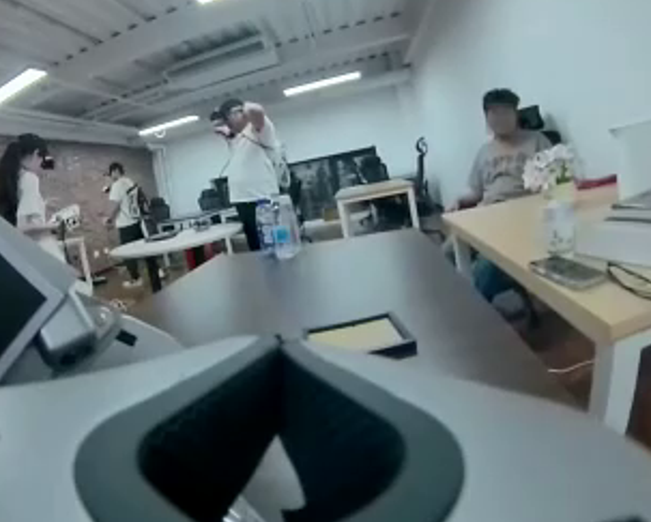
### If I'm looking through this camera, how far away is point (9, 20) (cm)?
157 cm.

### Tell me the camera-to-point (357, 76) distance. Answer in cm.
Roughly 431 cm from the viewpoint.

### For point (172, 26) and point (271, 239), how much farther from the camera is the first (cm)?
134 cm more distance.

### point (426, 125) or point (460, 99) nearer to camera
The nearer one is point (460, 99).

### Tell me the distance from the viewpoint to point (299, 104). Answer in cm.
Roughly 465 cm.

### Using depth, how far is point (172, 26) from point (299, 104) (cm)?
Somewhere around 248 cm.

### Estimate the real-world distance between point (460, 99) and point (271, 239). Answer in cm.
~313 cm

